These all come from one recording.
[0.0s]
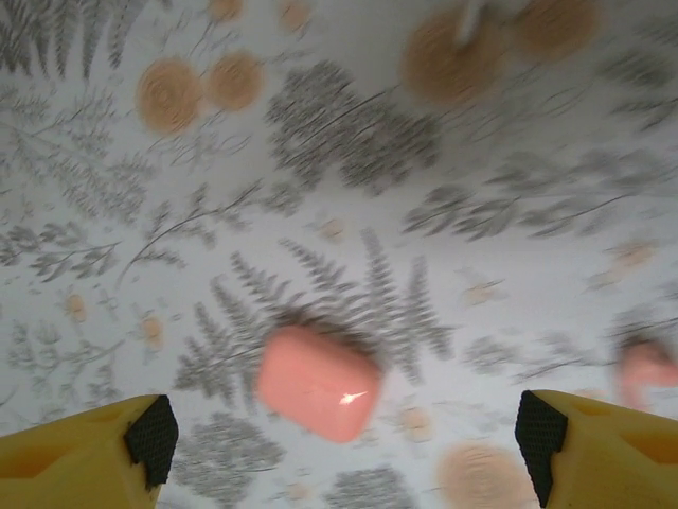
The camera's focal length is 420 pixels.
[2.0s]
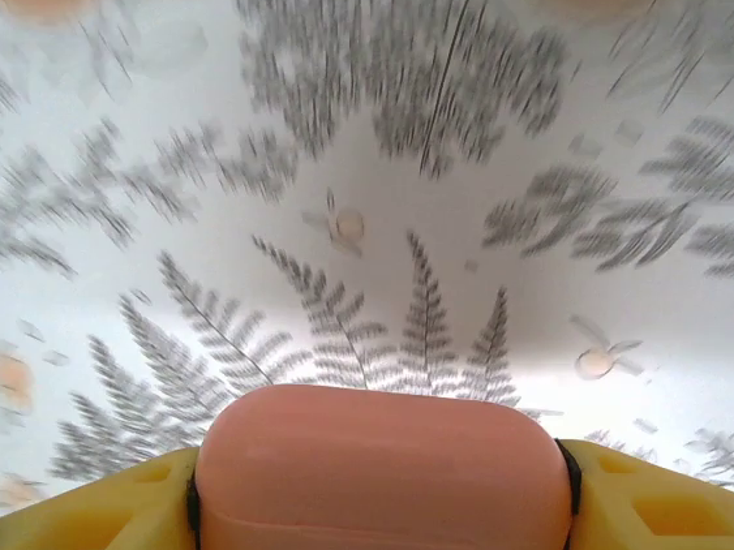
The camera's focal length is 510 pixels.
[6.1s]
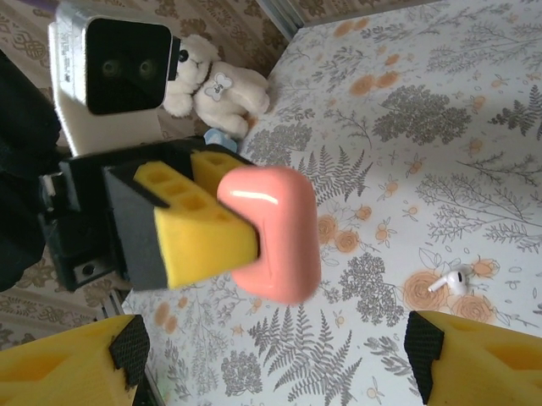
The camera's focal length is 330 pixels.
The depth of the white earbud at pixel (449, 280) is 29 cm.
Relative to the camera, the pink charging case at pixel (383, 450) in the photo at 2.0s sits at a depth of 7 cm.
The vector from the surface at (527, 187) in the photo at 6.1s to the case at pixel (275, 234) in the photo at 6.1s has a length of 29 cm.
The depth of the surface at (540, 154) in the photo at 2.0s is 12 cm.
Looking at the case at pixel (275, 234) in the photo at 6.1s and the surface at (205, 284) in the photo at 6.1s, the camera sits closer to the case at pixel (275, 234) in the photo at 6.1s.
